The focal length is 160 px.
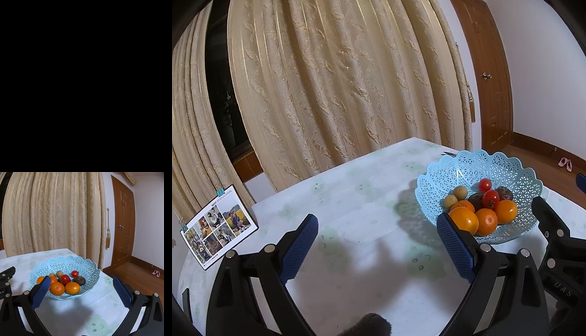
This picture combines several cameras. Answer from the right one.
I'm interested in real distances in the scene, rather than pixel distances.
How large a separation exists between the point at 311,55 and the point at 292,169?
48.7cm

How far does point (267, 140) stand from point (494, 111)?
1.915m

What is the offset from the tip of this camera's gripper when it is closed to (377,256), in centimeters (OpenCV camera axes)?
(0.1, 9.0, 7.9)

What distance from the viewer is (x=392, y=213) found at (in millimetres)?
280

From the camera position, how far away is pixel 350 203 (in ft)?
1.109

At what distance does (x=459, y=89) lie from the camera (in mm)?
763

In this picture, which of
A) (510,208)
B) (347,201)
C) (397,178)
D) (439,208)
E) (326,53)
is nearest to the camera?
(510,208)

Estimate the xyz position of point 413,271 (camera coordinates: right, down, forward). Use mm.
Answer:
(45, 130, 173)

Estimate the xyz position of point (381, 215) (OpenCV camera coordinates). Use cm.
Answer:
(0.6, 8.2, 28.2)

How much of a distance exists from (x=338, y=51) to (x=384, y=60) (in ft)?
0.769

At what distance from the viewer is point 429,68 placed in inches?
28.46

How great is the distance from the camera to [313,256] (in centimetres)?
23.1

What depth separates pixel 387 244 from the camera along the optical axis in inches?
8.80

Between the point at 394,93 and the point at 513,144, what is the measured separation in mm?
2047

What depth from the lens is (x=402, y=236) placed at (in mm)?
231

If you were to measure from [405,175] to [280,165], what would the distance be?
0.555m

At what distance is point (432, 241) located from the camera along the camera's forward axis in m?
0.205

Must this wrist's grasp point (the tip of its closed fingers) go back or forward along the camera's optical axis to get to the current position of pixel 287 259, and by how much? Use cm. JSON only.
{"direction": "back", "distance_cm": 6.7}

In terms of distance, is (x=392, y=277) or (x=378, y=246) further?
(x=378, y=246)

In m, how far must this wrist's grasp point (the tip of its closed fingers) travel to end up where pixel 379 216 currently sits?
0.160

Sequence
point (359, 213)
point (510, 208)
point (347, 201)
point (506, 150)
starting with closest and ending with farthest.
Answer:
1. point (510, 208)
2. point (359, 213)
3. point (347, 201)
4. point (506, 150)

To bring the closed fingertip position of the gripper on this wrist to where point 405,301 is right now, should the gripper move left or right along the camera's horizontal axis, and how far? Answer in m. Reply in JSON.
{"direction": "right", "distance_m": 0.032}

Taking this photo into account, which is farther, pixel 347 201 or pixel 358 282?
pixel 347 201

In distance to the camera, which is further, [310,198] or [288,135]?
[288,135]

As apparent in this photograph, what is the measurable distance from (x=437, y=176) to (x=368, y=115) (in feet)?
1.496

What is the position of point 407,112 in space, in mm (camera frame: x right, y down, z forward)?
(145, -291, 742)

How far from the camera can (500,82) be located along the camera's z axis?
1.194 meters
